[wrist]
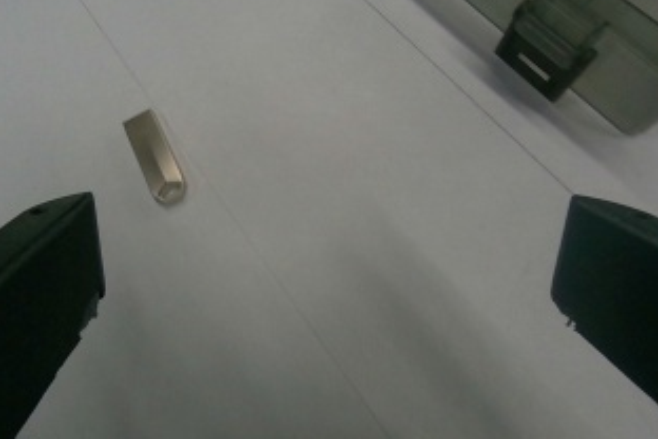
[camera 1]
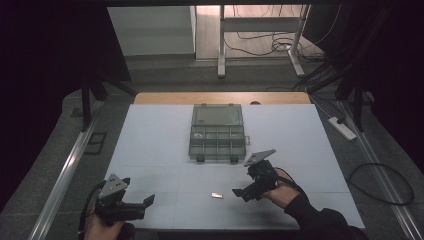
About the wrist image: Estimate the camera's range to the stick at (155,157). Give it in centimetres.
16.6 centimeters
